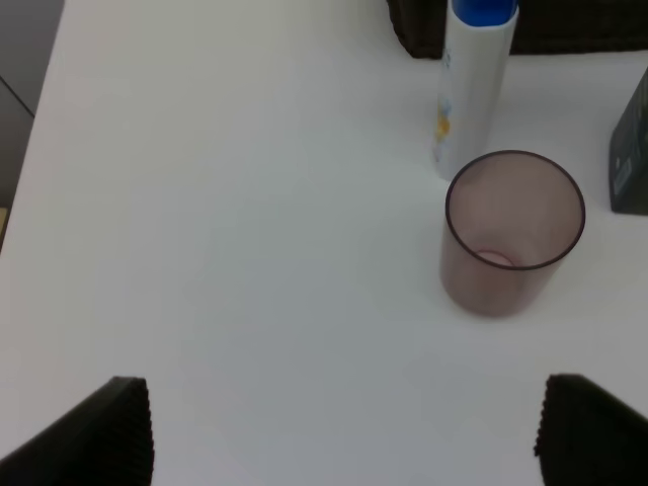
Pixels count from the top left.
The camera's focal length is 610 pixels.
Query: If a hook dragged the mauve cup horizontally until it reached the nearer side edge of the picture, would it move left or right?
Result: right
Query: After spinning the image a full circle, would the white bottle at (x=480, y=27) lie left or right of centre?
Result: right
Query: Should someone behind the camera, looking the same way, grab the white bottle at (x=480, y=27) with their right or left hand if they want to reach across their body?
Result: left
